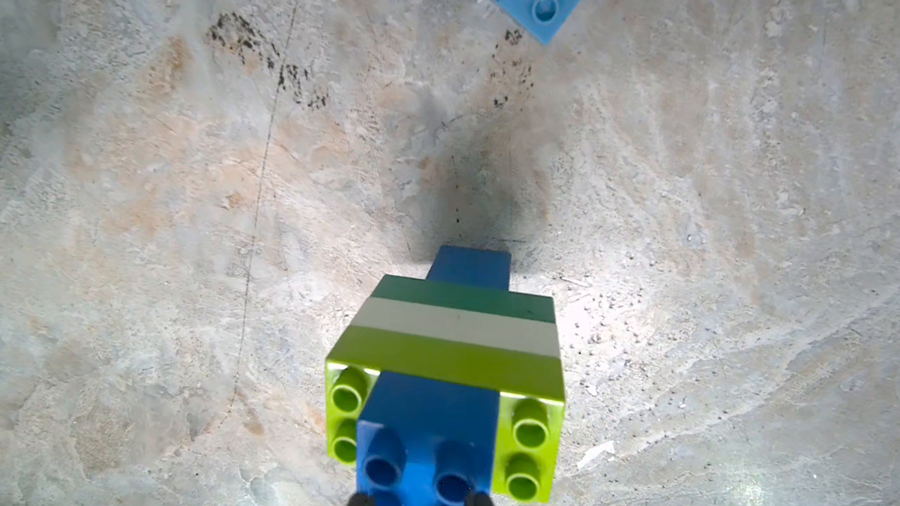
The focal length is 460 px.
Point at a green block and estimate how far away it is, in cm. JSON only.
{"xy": [531, 421], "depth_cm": 11.3}
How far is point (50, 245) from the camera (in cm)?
24.8
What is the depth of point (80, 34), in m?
0.207
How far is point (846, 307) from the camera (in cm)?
19.1
